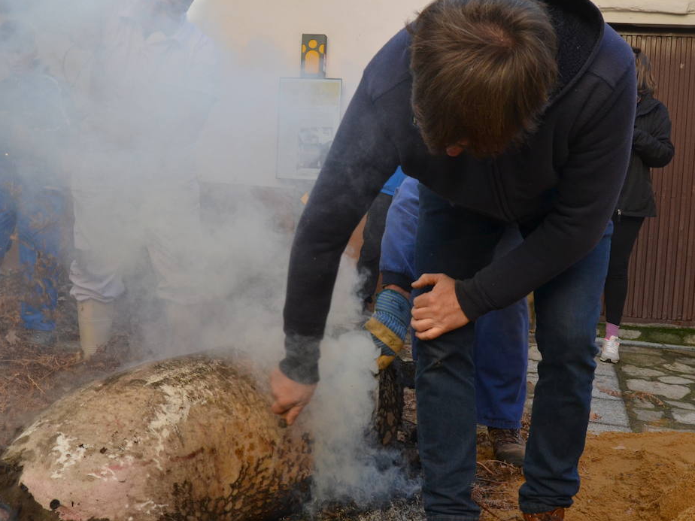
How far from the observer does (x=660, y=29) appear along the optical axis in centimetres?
662

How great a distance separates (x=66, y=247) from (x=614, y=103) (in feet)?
13.6

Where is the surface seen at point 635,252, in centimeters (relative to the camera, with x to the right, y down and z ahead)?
(267, -7, 687)

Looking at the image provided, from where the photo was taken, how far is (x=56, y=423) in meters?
2.03

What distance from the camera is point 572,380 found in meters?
2.13

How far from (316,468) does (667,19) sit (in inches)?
222

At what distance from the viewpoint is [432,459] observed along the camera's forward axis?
220 centimetres

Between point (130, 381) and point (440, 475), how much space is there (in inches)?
37.2

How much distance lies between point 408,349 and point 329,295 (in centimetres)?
228

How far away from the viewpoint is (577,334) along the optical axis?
210 cm

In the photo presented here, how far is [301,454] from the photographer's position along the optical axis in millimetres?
2436

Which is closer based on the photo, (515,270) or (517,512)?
(515,270)

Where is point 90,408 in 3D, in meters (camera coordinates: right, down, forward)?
(-0.71, 0.41, 2.07)

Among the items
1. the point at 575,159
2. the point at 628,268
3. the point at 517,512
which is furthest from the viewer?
the point at 628,268

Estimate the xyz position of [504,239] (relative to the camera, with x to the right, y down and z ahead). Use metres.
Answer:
(0.55, -0.07, 2.61)

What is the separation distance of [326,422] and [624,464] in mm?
1431

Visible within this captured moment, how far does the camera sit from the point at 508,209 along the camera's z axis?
6.65 feet

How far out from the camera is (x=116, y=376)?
2255 mm

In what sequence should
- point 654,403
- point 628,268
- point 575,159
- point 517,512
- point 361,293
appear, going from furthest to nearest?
1. point 628,268
2. point 654,403
3. point 361,293
4. point 517,512
5. point 575,159

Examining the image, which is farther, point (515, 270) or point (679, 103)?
point (679, 103)

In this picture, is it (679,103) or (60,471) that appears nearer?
(60,471)

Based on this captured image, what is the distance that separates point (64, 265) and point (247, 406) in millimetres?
3272

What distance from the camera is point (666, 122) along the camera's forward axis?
5275 millimetres
